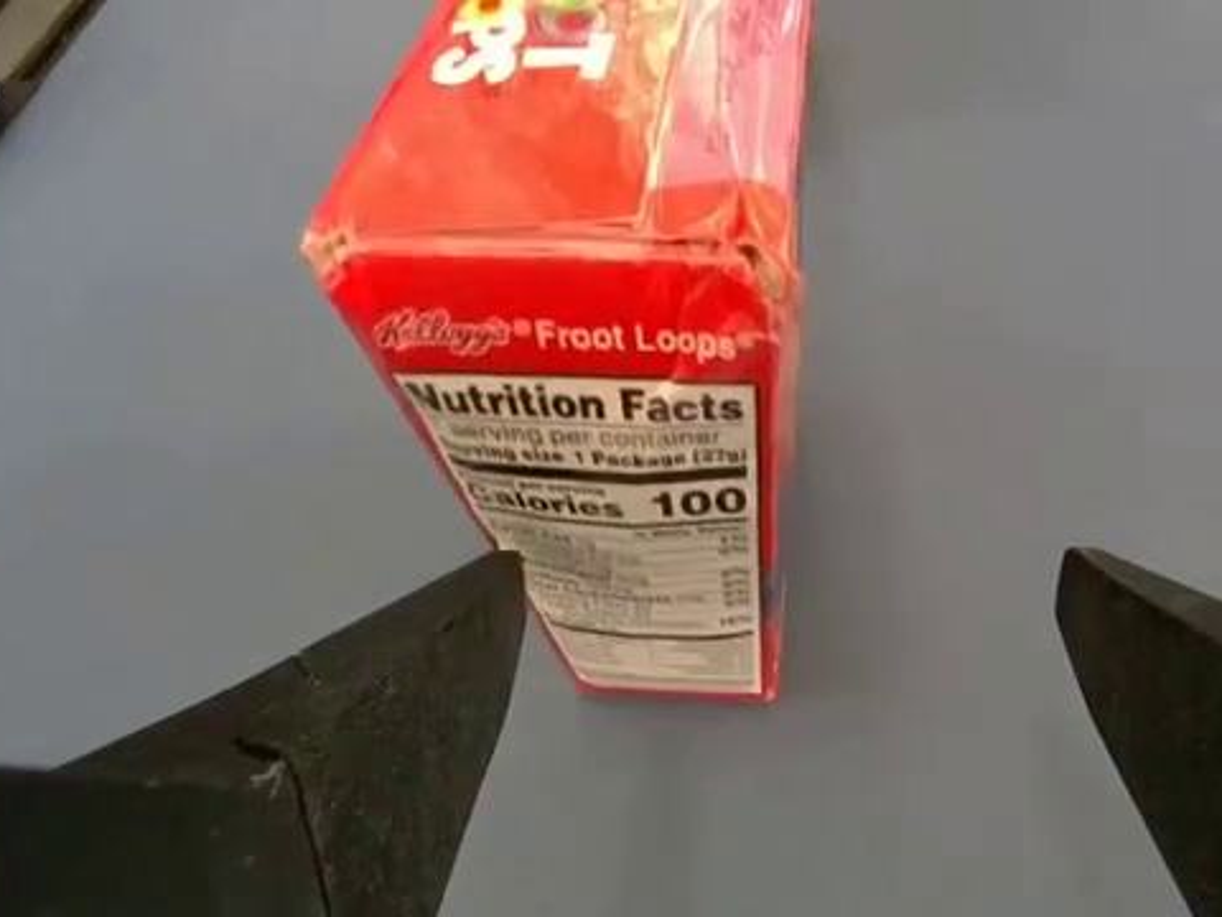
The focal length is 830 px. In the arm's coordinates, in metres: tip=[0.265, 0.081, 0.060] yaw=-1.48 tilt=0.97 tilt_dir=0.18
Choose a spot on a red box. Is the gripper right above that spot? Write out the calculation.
Red box: at (599, 332)
Spot straight below the gripper: (823, 747)
Error right in the image ≈ -0.017 m
Error up in the image ≈ 0.007 m
Image right, in the arm's axes = (cos(yaw), sin(yaw)) = (cos(-1.48), sin(-1.48)) = (0.091, -0.996)
Image up, in the arm's axes = (-sin(yaw), cos(yaw)) = (0.996, 0.091)
Move = error right * image right + error up * image up = -0.017 * (0.091, -0.996) + 0.007 * (0.996, 0.091) = (0.005, 0.018) m
Target = tip + move = (0.265, 0.081) + (0.005, 0.018) = (0.270, 0.099) m
Distance to move = sqrt(0.005^2 + 0.018^2) = 0.019 m
Lined up (within 0.02 m)? 0.019 < 0.02, so yes
